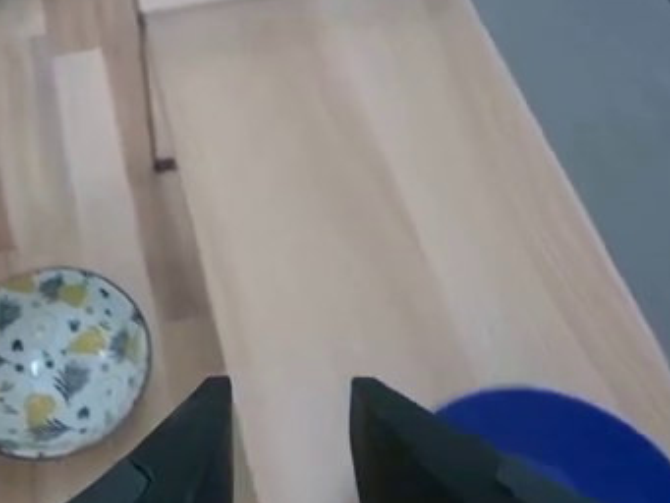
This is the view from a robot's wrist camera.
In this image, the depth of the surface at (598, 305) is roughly 32 cm.
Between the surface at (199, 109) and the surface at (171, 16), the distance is 7 cm.
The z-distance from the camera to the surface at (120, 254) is 45 cm.
